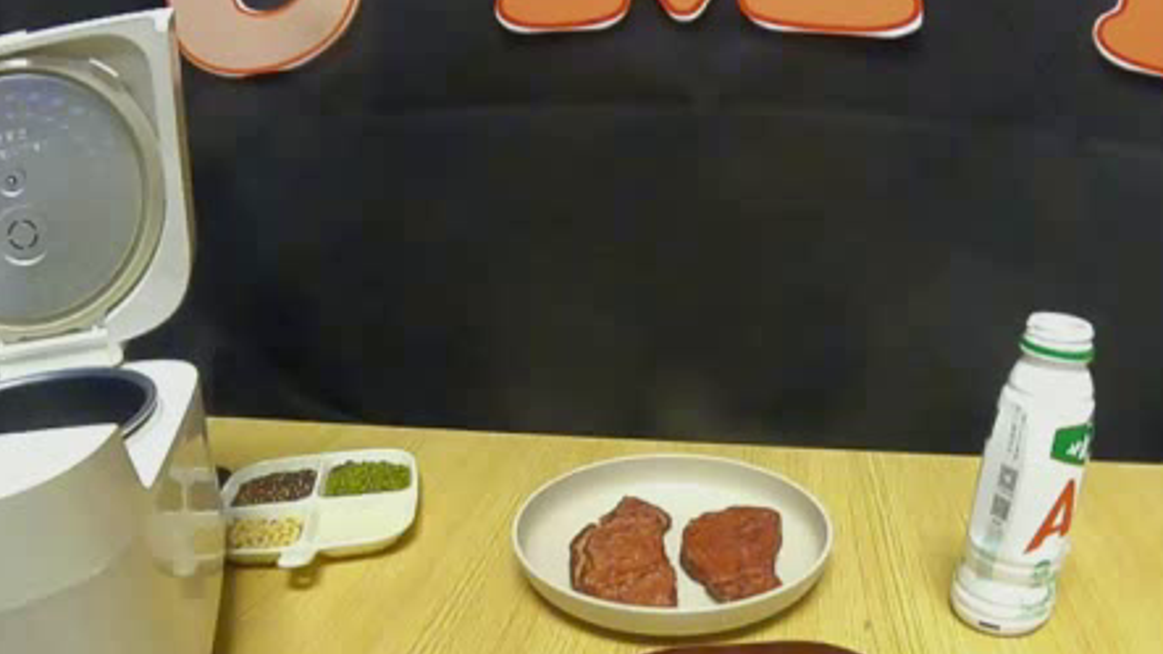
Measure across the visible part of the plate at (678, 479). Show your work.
Actual size ≈ 20.6 cm
Edges: (513, 545), (830, 545)
Size in the image = 830 - 513 = 317 px
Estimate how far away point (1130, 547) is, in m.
0.52
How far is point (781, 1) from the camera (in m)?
0.59
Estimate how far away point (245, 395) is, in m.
0.86
